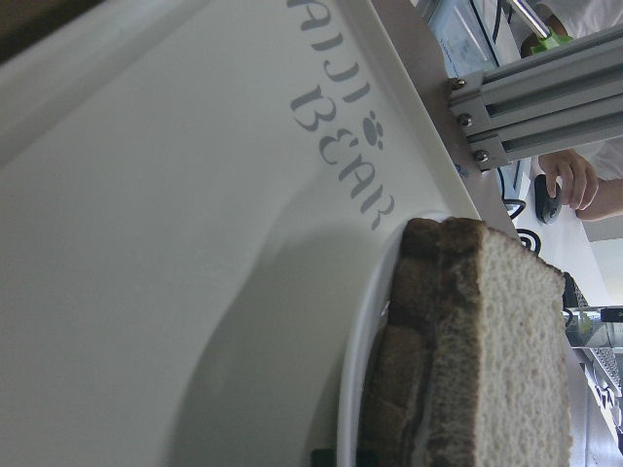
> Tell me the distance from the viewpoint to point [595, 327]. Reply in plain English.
The depth at point [595, 327] is 73.9 centimeters.
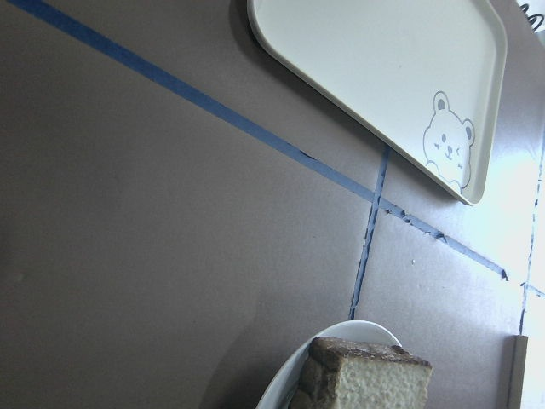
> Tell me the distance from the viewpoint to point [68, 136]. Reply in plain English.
The depth at point [68, 136] is 21.5 centimeters.
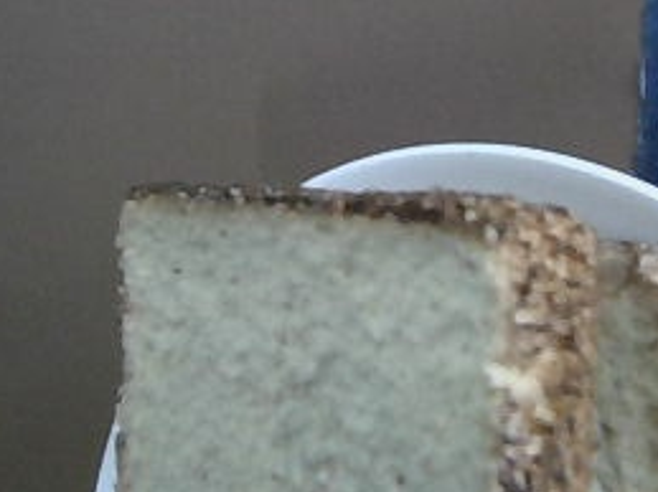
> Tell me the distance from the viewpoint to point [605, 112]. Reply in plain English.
The depth at point [605, 112] is 23.2 centimeters.
